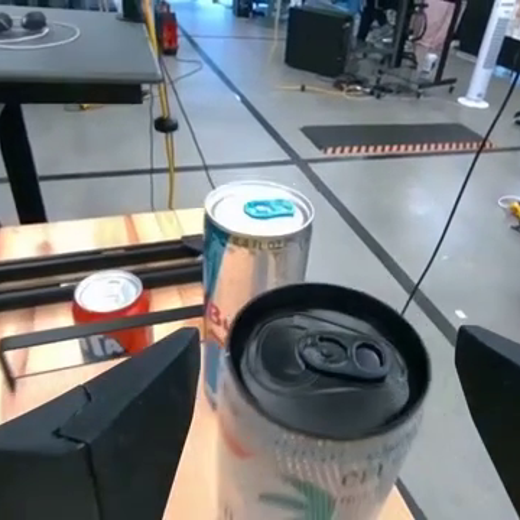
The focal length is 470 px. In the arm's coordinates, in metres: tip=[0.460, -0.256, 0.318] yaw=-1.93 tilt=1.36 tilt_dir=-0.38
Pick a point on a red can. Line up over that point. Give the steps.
Red can: pixel (111, 298)
Going straight down, the gripper lands at: (325, 389)
Gap right in the image ≈ -0.143 m
Gap up in the image ≈ 0.235 m
Image right, in the arm's axes = (cos(yaw), sin(yaw)) = (cos(-1.93), sin(-1.93)) = (-0.352, -0.936)
Image up, in the arm's axes = (-sin(yaw), cos(yaw)) = (0.936, -0.352)
Move = gap right * image right + gap up * image up = -0.143 * (-0.352, -0.936) + 0.235 * (0.936, -0.352) = (0.270, 0.051) m
New position = tip + move = (0.460, -0.256) + (0.270, 0.051) = (0.730, -0.205) m
Distance to move = sqrt(0.270^2 + 0.051^2) = 0.275 m
Already lined up (within 0.02 m)? 0.275 >= 0.02, so no
